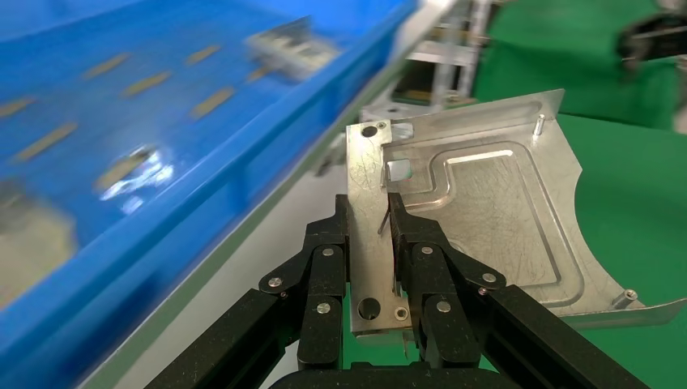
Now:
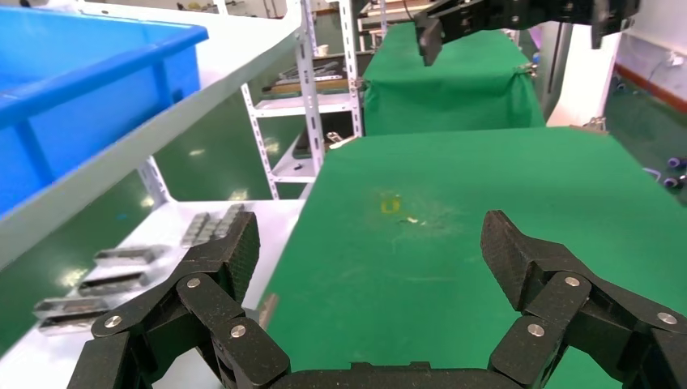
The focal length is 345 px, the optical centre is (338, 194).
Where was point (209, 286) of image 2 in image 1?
on the gripper
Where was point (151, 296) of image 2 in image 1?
on the gripper
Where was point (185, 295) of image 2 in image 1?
on the gripper
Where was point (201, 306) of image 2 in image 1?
on the gripper
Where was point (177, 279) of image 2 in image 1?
on the gripper
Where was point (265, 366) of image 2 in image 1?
on the gripper
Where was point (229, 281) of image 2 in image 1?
on the gripper
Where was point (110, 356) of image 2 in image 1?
on the gripper
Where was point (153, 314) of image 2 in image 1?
on the gripper
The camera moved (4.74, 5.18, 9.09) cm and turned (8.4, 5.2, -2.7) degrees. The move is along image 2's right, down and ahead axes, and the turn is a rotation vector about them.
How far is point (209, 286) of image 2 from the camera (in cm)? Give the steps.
In image 1: it moves with the camera, so can't triangulate
Depth by eye ≈ 10.3 cm
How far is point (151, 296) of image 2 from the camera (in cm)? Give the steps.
In image 1: it moves with the camera, so can't triangulate
Depth by eye ≈ 10.2 cm
